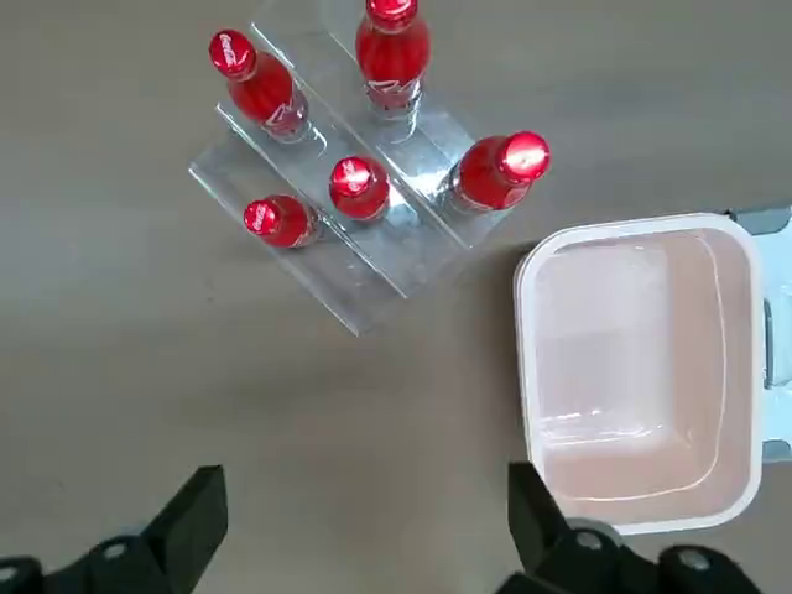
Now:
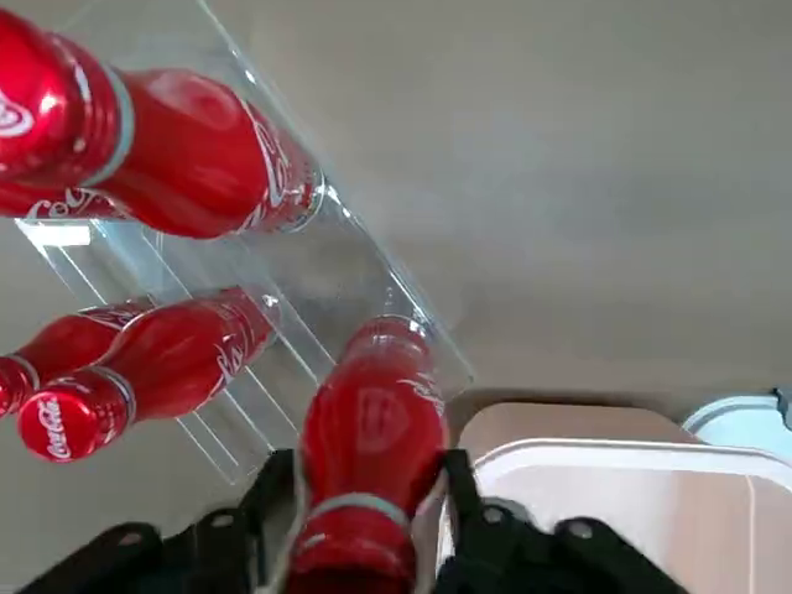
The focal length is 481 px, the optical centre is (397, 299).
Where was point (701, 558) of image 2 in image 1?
[693, 329]
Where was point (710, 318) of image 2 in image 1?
[675, 167]
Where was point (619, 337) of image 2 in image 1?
[614, 190]
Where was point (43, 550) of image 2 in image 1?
[222, 415]
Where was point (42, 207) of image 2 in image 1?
[278, 108]
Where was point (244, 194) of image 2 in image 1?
[425, 55]
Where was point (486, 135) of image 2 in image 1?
[501, 62]
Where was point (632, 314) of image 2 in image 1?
[621, 173]
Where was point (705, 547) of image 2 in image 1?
[694, 319]
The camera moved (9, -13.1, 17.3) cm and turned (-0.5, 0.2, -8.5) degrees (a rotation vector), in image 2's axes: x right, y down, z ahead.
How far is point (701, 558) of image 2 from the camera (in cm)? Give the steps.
Match in image 1: (693, 329)
Lens distortion: small
Corrected for the turn = (693, 329) rotated by (0.5, -0.2, 8.5) degrees = (683, 368)
Disparity in y = 368 - 558 = -190 px
Pixels from centre = 368 - 299 = 69 px
Depth = (focal length * move down - pixels from centre * move ahead) / disparity = (481 * (-13.1) - 69 * 17.3) / (-190) = (-6301.1 - 1193.7) / (-190) = -7494.8 / (-190) = 39.4 cm
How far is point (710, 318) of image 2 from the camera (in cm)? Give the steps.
Match in image 1: (675, 167)
Lens distortion: small
Corrected for the turn = (675, 167) rotated by (0.5, -0.2, 8.5) degrees = (690, 205)
Disparity in y = 205 - 318 = -113 px
Pixels from centre = 205 - 299 = -94 px
Depth = (focal length * move down - pixels from centre * move ahead) / disparity = (481 * (-13.1) - (-94) * 17.3) / (-113) = (-6301.1 - (-1626.2)) / (-113) = -4674.9 / (-113) = 41.4 cm
